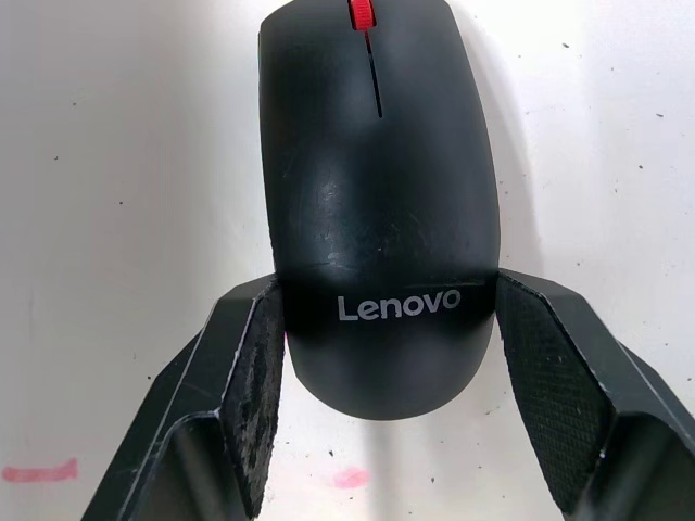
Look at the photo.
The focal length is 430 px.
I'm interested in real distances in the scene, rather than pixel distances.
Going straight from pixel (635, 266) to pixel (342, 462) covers 4 inches.
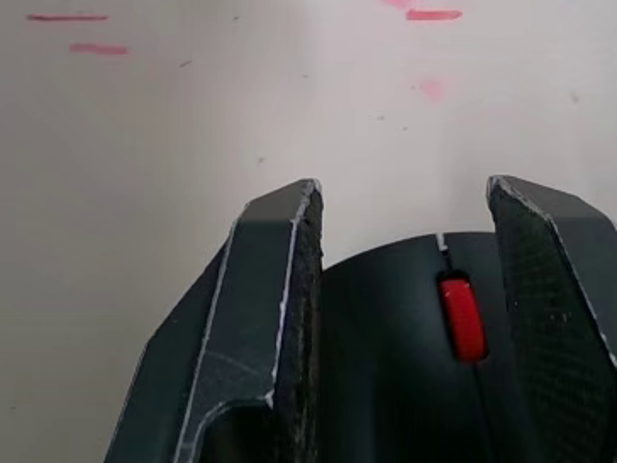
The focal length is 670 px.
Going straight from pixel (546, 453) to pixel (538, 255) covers 1 inch.
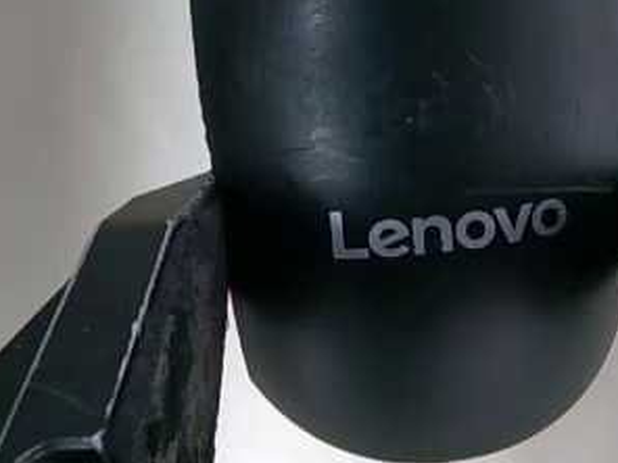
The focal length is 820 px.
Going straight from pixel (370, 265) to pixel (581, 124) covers 1 inch.
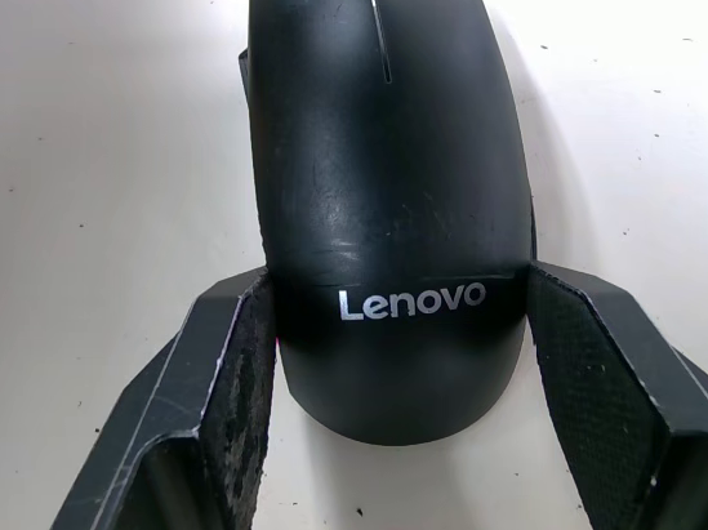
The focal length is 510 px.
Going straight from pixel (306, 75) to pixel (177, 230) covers 2 inches.
